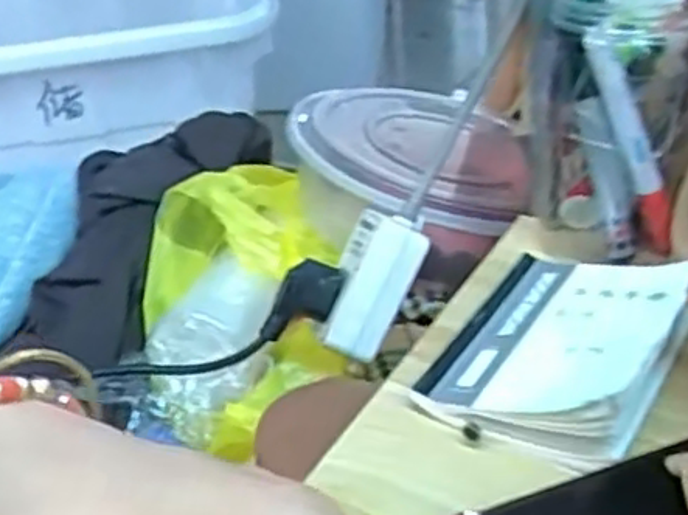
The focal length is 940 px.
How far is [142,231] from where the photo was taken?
0.685 meters

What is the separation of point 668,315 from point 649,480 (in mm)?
99

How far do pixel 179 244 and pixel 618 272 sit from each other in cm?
29.8

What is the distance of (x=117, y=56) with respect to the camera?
1074 mm

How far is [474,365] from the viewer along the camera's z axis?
46.5 cm

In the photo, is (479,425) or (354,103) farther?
(354,103)

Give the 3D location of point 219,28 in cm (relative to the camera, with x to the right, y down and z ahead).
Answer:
(-14.0, -25.8, 106.1)

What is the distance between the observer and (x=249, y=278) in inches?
24.56

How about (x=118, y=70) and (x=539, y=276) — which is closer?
(x=539, y=276)

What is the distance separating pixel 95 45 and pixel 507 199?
597 mm

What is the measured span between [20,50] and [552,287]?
0.757 meters

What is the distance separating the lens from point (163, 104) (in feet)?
3.764

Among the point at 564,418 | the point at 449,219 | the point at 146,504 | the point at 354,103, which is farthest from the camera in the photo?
the point at 354,103

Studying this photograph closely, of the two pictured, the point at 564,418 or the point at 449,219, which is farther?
the point at 449,219

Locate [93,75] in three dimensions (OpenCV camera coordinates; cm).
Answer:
(-29.5, -21.5, 110.4)

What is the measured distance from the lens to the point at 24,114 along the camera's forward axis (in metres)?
1.140

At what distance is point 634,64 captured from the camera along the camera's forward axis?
48.8 centimetres

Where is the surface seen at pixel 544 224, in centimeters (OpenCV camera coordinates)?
(12.5, -2.1, 59.0)

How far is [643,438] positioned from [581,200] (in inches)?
6.99

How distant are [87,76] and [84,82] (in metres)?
0.012

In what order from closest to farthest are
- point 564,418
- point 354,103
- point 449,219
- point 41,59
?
point 564,418, point 449,219, point 354,103, point 41,59

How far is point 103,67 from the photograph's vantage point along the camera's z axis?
3.581 feet

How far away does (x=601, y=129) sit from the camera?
514 mm
